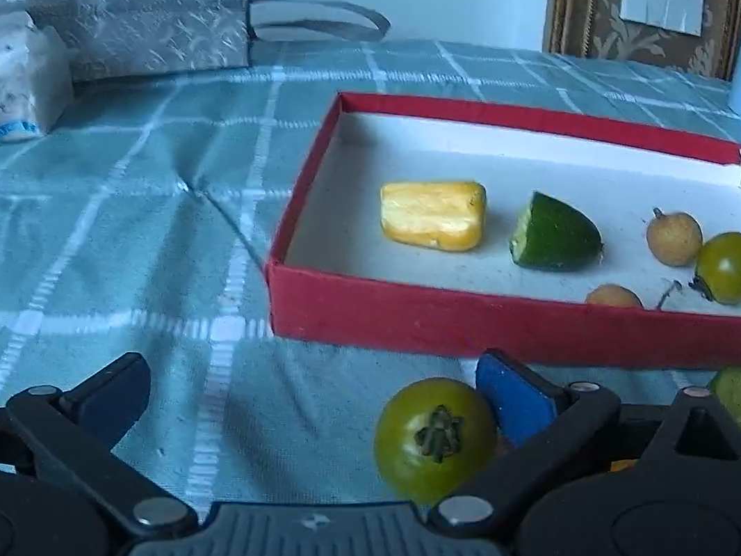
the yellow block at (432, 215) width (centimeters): 3.0
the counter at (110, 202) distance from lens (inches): 10.8
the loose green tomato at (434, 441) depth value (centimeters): 11.3
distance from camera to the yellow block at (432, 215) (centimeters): 22.4
